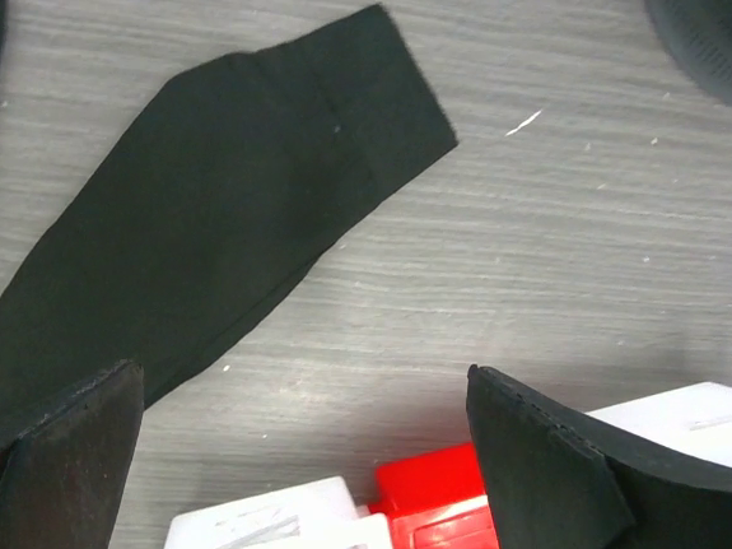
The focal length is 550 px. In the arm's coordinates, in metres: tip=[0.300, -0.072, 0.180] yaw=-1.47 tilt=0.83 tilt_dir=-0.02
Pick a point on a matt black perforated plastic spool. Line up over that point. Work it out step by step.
Matt black perforated plastic spool: pixel (719, 35)
Going straight down, the gripper lands at: (270, 325)
Error right in the picture ≈ 0.267 m
Error up in the picture ≈ 0.171 m
Picture right, in the arm's axes = (cos(yaw), sin(yaw)) = (cos(-1.47), sin(-1.47)) = (0.101, -0.995)
Picture up, in the arm's axes = (-sin(yaw), cos(yaw)) = (0.995, 0.101)
Move = error right × picture right + error up × picture up = 0.267 × (0.101, -0.995) + 0.171 × (0.995, 0.101) = (0.197, -0.248) m
New position = tip + move = (0.300, -0.072) + (0.197, -0.248) = (0.497, -0.320) m
Length of the move = √(0.197² + (-0.248)²) = 0.317 m
Lined up already (within 0.02 m)? 0.317 ≥ 0.02, so no
